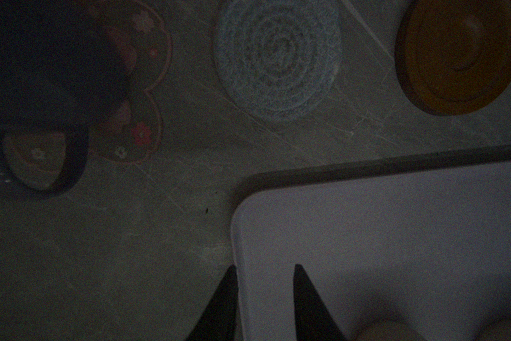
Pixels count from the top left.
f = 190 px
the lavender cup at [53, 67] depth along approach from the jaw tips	41mm
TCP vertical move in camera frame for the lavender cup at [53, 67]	Up
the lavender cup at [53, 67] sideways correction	Left 100mm
